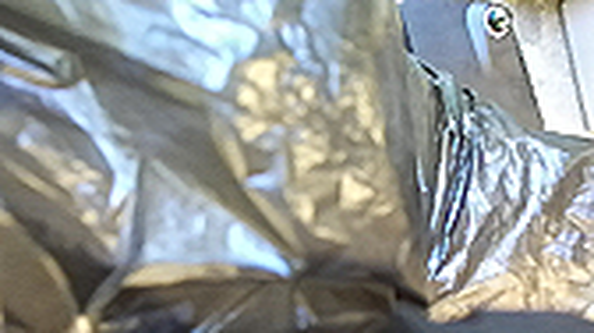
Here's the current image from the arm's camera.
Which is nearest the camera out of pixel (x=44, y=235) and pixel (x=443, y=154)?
Pixel (x=44, y=235).
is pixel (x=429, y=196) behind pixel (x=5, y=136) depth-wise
Yes.
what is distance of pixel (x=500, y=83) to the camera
506 mm.
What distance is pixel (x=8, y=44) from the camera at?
83 mm.
